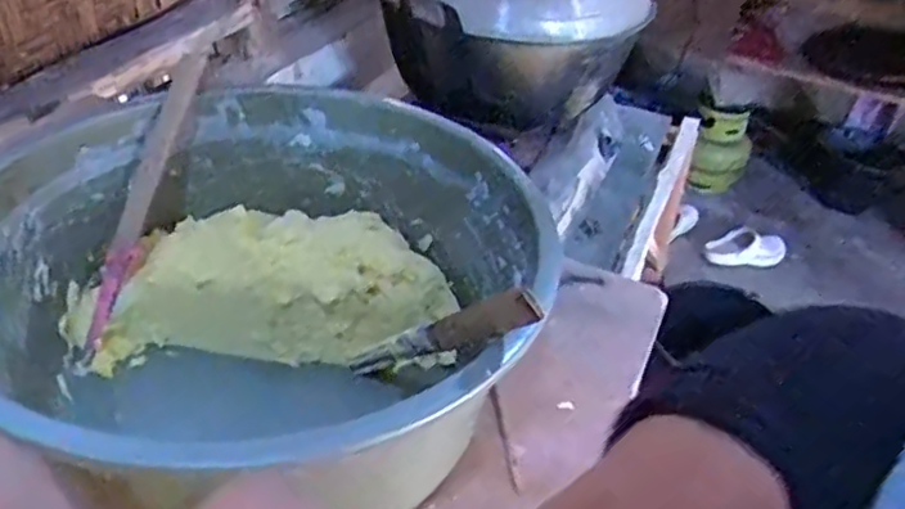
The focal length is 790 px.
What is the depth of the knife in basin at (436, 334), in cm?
54.7
